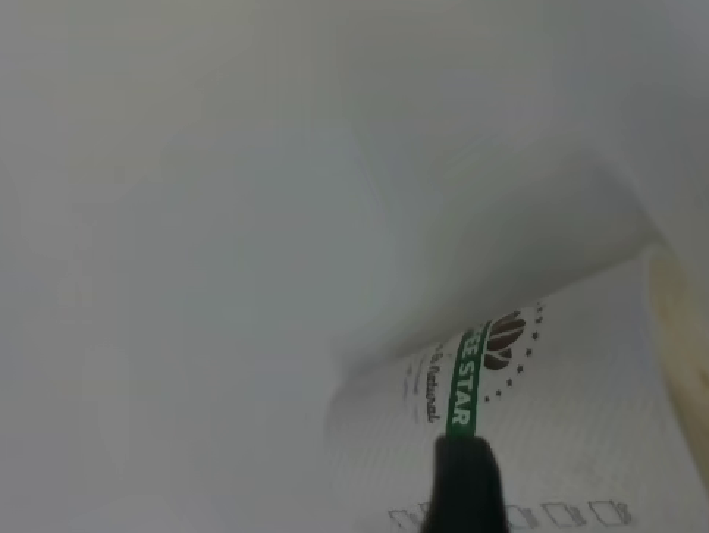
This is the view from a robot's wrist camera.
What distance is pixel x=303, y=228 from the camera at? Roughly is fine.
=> 0.38 meters
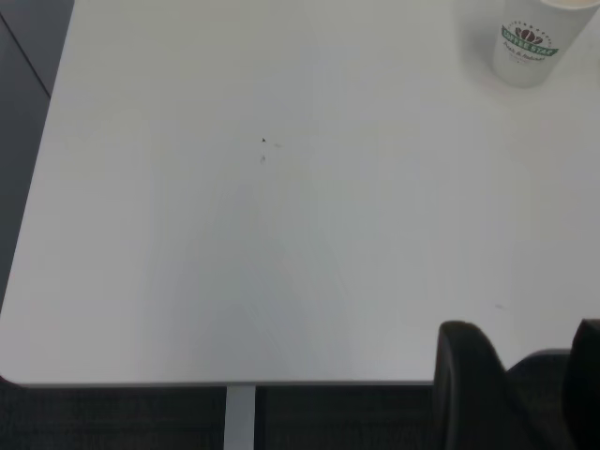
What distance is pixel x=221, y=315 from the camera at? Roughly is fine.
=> 0.49 meters
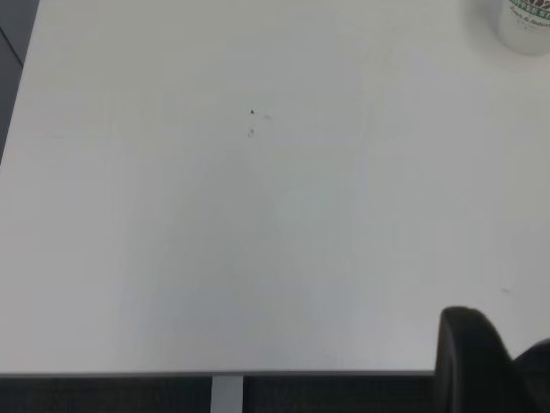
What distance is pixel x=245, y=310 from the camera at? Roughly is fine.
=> 0.49 meters
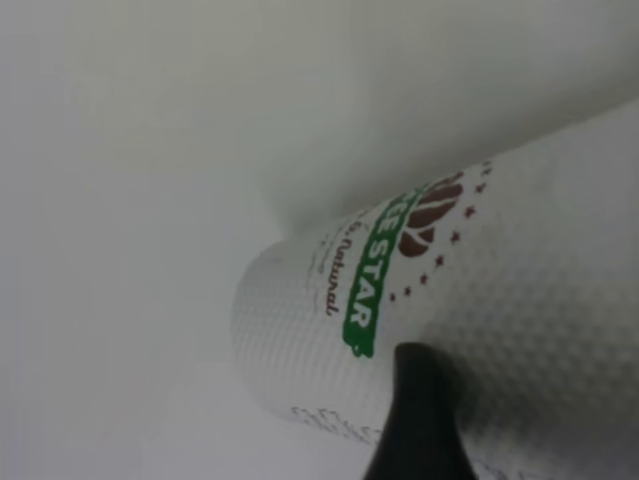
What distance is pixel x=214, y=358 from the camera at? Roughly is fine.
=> 0.31 meters
